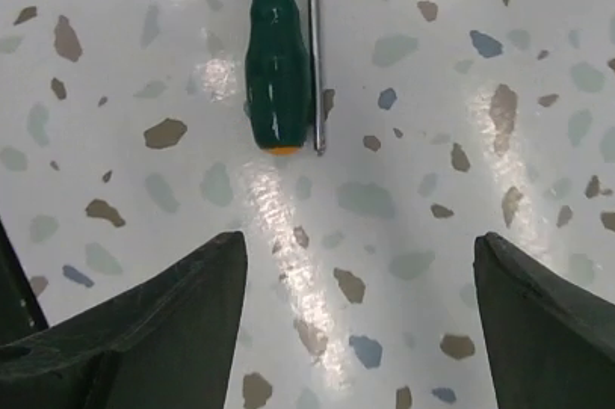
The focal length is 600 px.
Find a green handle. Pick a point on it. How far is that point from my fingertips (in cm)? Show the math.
Where the fingertips would meet: at (357, 243), depth: about 14.9 cm
Green handle: at (278, 61), depth: about 24.3 cm
Forward = object depth - fingertip depth = 24.3 - 14.9 = 9.4 cm
Right of the fingertips: about -3.3 cm
Down from the fingertips: about -6.3 cm
Straight-line distance = sqrt(forward^2 + right^2 + down^2) = sqrt(9.4^2 + (-3.3)^2 + (-6.3)^2) = 11.8 cm
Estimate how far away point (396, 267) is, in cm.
27.3
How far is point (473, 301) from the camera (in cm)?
27.3
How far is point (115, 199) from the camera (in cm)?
27.6
